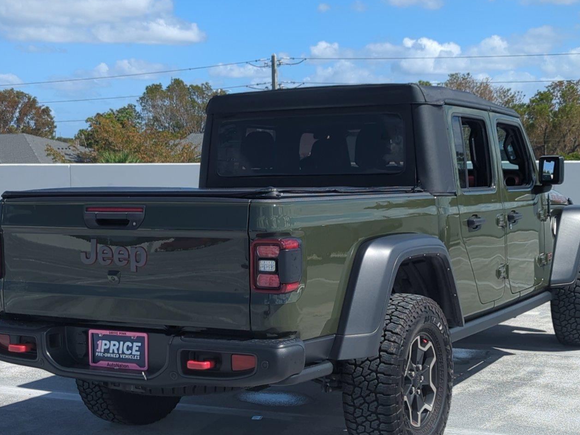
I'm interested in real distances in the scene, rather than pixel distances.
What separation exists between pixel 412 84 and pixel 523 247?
5.49 ft

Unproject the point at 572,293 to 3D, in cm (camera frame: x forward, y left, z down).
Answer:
(726, -231, 62)

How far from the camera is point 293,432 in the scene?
529 cm

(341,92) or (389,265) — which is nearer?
(389,265)

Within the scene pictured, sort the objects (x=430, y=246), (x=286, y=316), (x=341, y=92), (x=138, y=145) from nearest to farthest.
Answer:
1. (x=286, y=316)
2. (x=430, y=246)
3. (x=341, y=92)
4. (x=138, y=145)

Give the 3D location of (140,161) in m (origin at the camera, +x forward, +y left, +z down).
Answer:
(35.69, 6.02, -2.27)

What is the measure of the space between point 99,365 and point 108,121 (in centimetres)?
4754

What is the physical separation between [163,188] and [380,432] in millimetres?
1621

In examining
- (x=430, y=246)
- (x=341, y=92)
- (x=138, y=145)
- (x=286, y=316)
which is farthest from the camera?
(x=138, y=145)

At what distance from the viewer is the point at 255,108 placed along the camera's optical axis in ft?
20.0

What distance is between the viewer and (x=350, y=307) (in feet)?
14.0

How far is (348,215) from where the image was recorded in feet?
14.1

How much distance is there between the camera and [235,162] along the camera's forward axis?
20.5 feet

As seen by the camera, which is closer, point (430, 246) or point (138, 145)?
point (430, 246)

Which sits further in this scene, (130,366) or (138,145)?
(138,145)

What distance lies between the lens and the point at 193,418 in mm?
5656

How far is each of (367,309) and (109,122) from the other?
47.4m

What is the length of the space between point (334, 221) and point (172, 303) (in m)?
0.85

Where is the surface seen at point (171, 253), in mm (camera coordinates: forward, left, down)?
(4057, 545, 163)

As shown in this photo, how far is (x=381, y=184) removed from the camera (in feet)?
18.1

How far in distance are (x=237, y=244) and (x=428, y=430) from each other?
1612mm

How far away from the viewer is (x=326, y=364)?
13.8 feet

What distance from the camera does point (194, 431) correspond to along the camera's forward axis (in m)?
5.35
